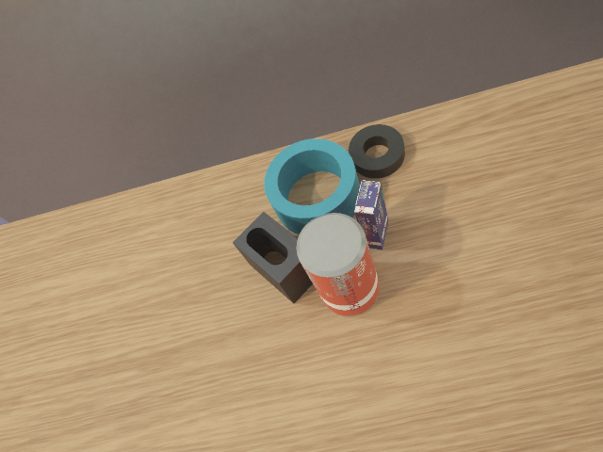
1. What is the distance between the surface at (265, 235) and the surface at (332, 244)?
5 inches.
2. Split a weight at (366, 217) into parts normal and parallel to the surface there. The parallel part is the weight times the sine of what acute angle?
89 deg.
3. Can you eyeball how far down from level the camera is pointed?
59 deg.
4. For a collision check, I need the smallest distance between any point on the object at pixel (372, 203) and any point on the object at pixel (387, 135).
2 inches.
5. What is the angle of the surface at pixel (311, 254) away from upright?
90 deg.
